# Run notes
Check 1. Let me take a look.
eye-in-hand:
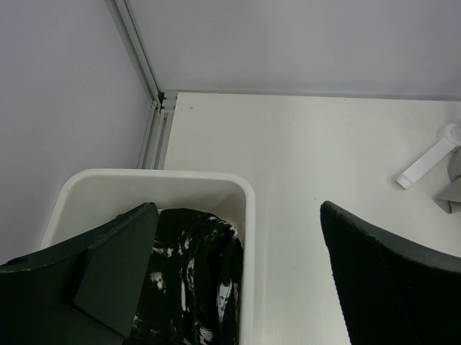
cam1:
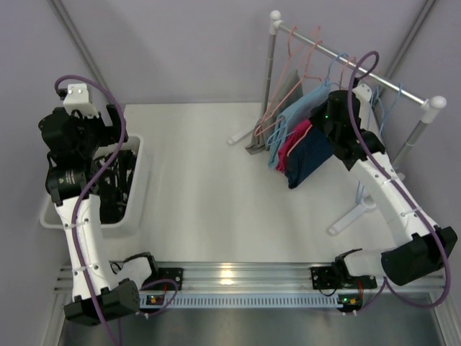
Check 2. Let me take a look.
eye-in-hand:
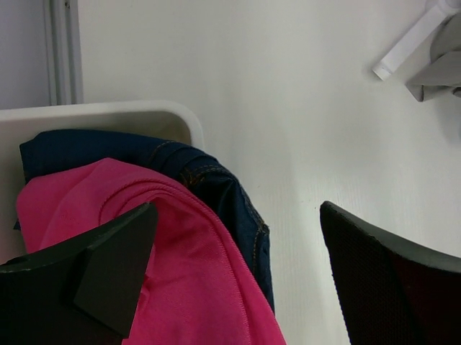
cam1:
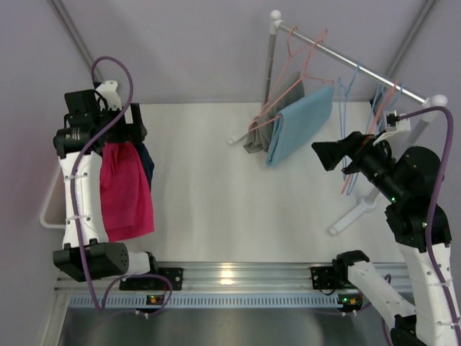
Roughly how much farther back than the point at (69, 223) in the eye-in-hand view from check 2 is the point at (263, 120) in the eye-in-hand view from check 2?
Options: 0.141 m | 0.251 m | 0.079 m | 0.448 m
0.251 m
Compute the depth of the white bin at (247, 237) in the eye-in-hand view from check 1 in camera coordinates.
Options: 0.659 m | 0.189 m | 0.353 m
0.353 m
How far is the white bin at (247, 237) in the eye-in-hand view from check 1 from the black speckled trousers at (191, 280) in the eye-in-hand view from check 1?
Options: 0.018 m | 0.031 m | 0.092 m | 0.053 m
0.092 m
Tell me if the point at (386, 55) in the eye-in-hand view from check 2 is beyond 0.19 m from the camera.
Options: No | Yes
Yes
